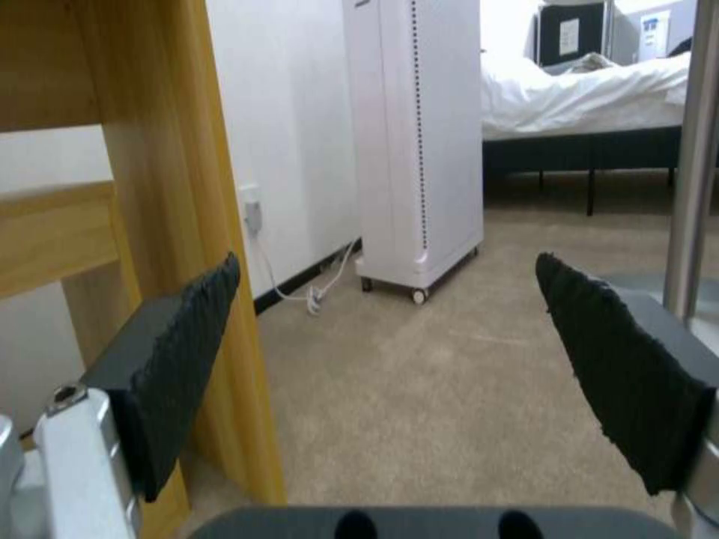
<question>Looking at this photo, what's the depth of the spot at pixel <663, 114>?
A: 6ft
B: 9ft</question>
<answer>A</answer>
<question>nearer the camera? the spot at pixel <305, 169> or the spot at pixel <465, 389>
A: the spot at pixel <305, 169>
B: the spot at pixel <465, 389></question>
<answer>B</answer>
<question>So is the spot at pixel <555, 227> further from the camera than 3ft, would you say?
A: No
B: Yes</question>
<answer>B</answer>
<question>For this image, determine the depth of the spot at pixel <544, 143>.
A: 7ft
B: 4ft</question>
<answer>A</answer>
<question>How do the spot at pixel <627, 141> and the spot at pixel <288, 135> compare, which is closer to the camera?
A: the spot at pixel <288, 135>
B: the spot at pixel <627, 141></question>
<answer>A</answer>
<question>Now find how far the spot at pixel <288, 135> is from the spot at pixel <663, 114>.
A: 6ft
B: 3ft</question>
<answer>A</answer>
